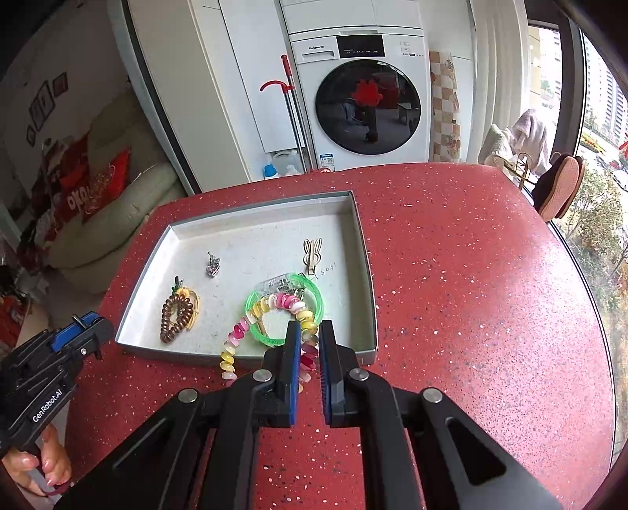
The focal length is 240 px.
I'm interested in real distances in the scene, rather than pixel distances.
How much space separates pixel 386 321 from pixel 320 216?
17.5 cm

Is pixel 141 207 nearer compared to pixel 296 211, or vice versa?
pixel 296 211

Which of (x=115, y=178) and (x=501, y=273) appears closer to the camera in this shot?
(x=501, y=273)

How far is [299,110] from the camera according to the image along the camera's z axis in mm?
919

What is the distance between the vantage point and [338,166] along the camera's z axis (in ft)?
3.868

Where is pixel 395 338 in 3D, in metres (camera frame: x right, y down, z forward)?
(0.081, 0.065, 0.204)

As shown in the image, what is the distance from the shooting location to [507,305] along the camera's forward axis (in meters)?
0.190

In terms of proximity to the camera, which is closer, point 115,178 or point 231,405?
point 231,405

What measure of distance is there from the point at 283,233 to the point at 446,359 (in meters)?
0.247

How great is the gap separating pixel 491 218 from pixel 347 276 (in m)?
0.238

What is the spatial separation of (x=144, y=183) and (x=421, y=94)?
130.1 cm

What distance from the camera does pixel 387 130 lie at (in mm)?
987

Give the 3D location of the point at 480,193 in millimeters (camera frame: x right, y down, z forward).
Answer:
(282, -121, 306)

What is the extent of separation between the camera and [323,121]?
3.268 feet

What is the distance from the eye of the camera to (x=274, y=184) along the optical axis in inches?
16.61

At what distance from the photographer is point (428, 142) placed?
1004 millimetres

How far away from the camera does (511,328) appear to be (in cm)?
17.4
